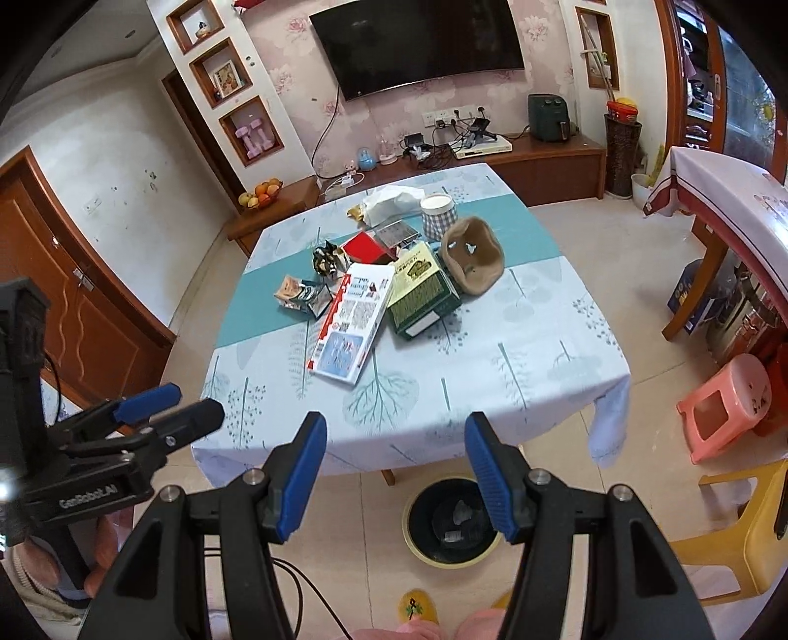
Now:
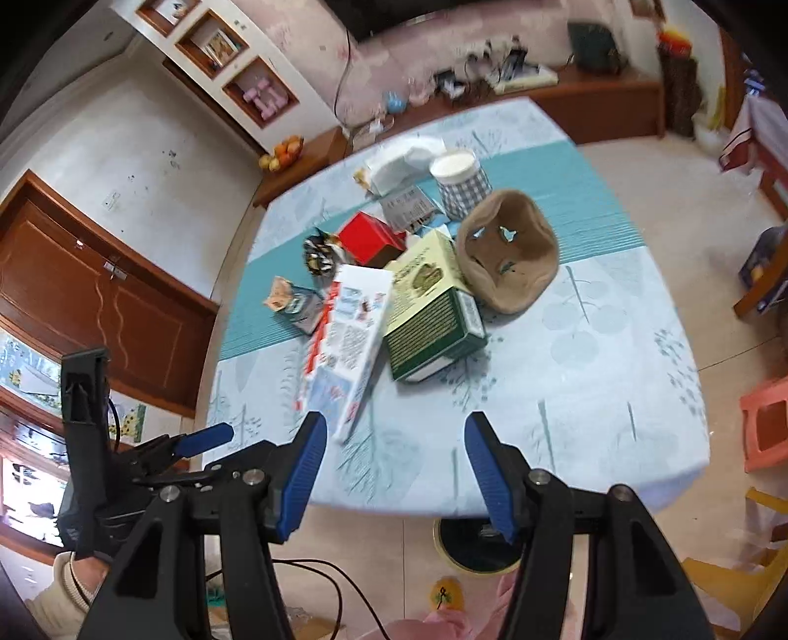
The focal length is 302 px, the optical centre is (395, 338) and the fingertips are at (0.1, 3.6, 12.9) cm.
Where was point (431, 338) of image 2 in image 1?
[425, 301]
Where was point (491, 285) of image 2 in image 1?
[463, 275]
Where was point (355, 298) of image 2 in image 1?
[363, 284]
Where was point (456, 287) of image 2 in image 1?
[441, 271]
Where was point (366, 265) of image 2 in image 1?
[371, 263]
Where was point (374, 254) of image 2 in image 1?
[375, 259]
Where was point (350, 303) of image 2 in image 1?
[359, 287]
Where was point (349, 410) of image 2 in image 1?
[360, 358]
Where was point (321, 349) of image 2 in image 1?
[334, 319]
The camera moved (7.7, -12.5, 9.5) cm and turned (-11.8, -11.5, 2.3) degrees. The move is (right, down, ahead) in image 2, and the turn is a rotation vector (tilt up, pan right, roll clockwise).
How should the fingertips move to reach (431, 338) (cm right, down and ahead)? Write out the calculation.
Same point in image 1: (425, 301)
Lens distortion: small
Corrected for the turn = (425, 301) rotated by (11.8, 11.5, -2.3) degrees = (489, 229)
Disparity in y = 229 - 338 = -109 px
Pixels from centre = 229 - 338 = -109 px
Depth = (focal length · move down - pixels from centre · move ahead) / disparity = (302 · (-12.5) - (-109) · 9.5) / (-109) = (-3775 - (-1035.5)) / (-109) = -2739.5 / (-109) = 25.1 cm
Right of the camera = (x - centre x) · depth / focal length = (431 - 395) · 25.1 / 302 = 3.0 cm
Down from the camera = (y - centre y) · depth / focal length = (338 - 338) · 25.1 / 302 = 0.0 cm
Offset = (right, down, depth) - fingertips = (3.0, 0.0, 25.1) - (0.1, 3.6, 12.9) = (2.9, -3.6, 12.2) cm
Between the fingers? no
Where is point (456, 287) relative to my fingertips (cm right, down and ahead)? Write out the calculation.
Same point in image 1: (441, 271)
Lens distortion: small
Corrected for the turn = (441, 271) rotated by (11.8, 11.5, -2.3) degrees = (508, 192)
Disparity in y = 192 - 287 = -95 px
Pixels from centre = 192 - 338 = -146 px
Depth = (focal length · move down - pixels from centre · move ahead) / disparity = (302 · (-12.5) - (-146) · 9.5) / (-95) = (-3775 - (-1387)) / (-95) = -2388 / (-95) = 25.1 cm
Right of the camera ≈ 5.2 cm
Down from the camera ≈ -4.4 cm
Offset = (right, down, depth) - fingertips = (5.2, -4.4, 25.1) - (0.1, 3.6, 12.9) = (5.1, -8.0, 12.2) cm
Between the fingers? no
